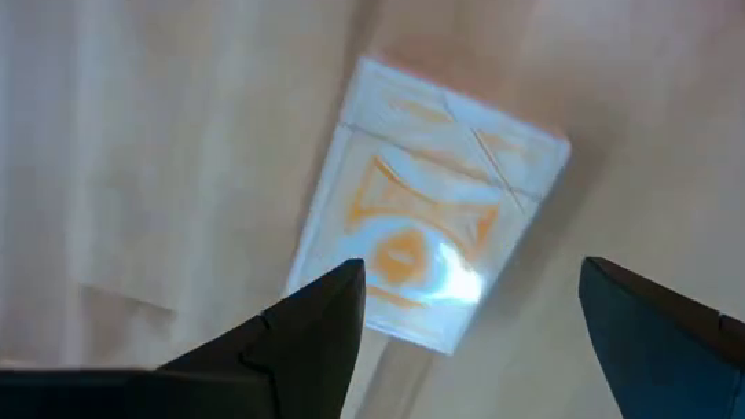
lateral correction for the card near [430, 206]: Left by 1 centimeter
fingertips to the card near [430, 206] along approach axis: 4 centimeters
